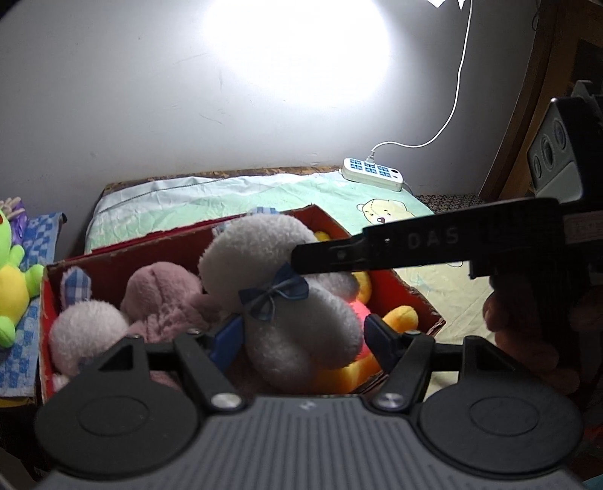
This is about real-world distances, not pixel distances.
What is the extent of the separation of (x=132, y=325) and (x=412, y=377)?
0.581ft

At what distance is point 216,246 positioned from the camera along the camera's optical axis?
0.538 ft

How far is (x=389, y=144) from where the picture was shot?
0.865 m

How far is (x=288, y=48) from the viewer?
0.524m

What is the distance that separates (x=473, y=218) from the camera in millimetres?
86

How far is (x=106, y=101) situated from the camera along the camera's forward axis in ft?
1.319

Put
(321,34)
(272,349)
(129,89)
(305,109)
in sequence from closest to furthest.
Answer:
(272,349), (129,89), (321,34), (305,109)

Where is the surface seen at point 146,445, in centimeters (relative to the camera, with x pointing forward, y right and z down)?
(3.9, -3.3, 3.9)

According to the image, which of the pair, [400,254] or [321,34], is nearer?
[400,254]

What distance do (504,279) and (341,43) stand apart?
0.698 metres

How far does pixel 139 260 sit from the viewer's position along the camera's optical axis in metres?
0.212

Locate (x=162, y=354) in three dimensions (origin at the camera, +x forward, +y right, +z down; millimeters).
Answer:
(88, -55, 38)

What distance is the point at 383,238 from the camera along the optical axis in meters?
0.106

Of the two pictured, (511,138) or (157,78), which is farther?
(511,138)

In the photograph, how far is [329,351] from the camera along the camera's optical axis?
15.0cm

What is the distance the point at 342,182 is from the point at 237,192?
0.853 ft

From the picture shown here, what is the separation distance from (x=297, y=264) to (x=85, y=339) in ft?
0.485

